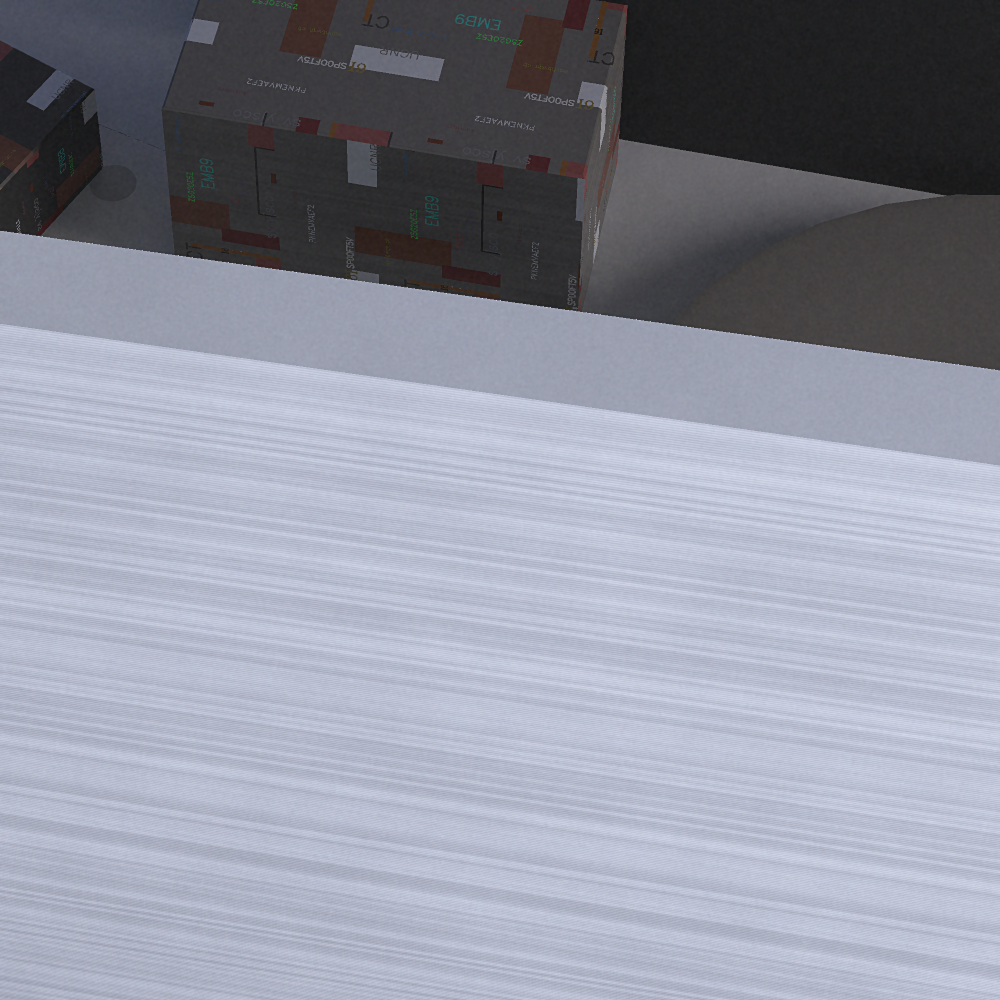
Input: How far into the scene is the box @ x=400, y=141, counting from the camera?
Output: Somewhere near 110.3 centimeters.
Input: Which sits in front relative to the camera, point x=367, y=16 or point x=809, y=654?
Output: Point x=809, y=654 sits closer.
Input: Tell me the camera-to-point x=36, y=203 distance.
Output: 116.4 centimeters from the camera.
